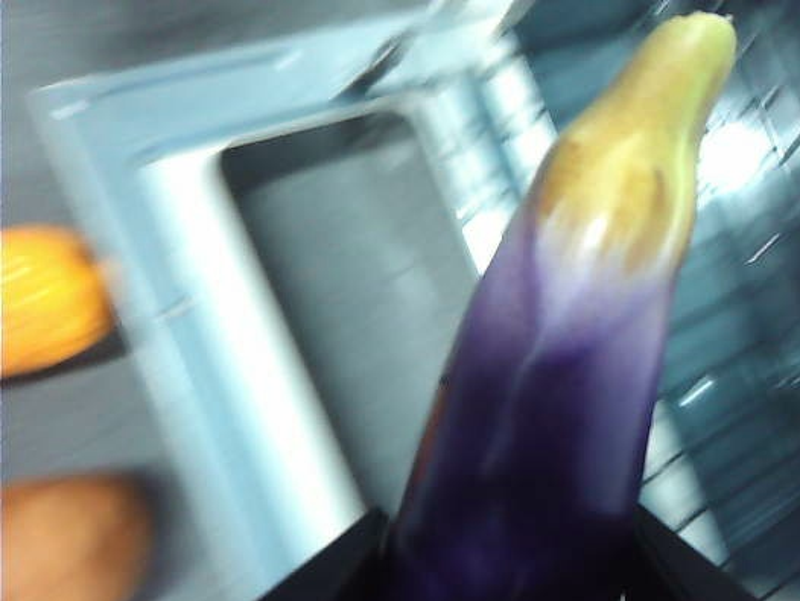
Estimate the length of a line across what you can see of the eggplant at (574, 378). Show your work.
Physical span ≈ 2.9 cm
Edges: (451, 356), (656, 394)
Span in the image = sqrt((656 - 451)^2 + (394 - 356)^2) = 208 px
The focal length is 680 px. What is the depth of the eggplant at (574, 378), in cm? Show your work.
Depth = focal length * physical span / span in the image = 680 * 2.9 / 208 = 9.5 cm
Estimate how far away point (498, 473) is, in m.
0.09
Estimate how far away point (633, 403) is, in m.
0.09
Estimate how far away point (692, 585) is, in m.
0.09
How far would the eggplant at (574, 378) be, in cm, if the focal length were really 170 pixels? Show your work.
Depth = focal length * physical span / span in the image = 170 * 2.9 / 208 = 2.4 cm
